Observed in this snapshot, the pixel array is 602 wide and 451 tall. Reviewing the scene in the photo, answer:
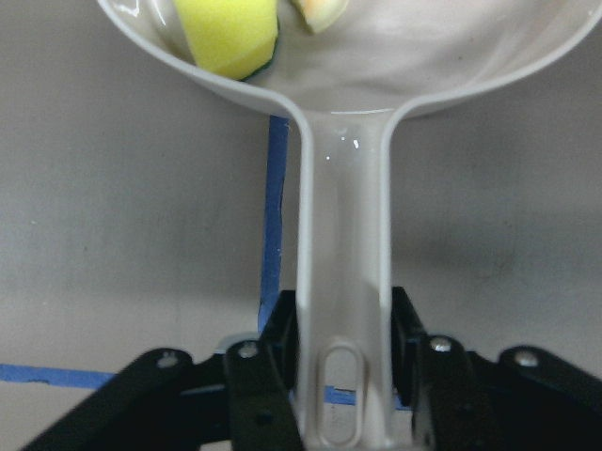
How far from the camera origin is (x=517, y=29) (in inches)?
7.57

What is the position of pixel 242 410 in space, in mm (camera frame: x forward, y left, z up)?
(84, 12, -36)

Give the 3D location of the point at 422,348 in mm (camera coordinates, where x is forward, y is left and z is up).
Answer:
(105, -28, -30)

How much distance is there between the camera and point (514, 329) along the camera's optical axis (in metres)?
0.229

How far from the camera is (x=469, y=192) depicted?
0.761 feet

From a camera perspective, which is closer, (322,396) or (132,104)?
(322,396)

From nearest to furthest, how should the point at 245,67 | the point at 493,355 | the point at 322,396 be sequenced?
the point at 322,396 → the point at 245,67 → the point at 493,355

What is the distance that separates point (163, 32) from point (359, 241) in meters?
0.136

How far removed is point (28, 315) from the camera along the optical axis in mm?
229

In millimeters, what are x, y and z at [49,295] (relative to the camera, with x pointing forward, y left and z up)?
(230, 135, -38)

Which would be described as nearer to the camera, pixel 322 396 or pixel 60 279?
pixel 322 396

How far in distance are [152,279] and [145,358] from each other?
13.3 centimetres

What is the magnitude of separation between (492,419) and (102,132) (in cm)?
22.7

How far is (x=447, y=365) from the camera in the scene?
9.7 centimetres

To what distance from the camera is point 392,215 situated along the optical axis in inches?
9.11

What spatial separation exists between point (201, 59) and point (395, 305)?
5.31 inches

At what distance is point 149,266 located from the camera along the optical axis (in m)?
0.230

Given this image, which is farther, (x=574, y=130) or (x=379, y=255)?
(x=574, y=130)

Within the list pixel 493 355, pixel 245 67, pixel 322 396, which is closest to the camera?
pixel 322 396

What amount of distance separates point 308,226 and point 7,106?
194mm

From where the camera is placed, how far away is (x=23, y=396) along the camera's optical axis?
0.227 metres

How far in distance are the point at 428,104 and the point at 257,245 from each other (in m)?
0.112

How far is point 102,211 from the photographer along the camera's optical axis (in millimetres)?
232
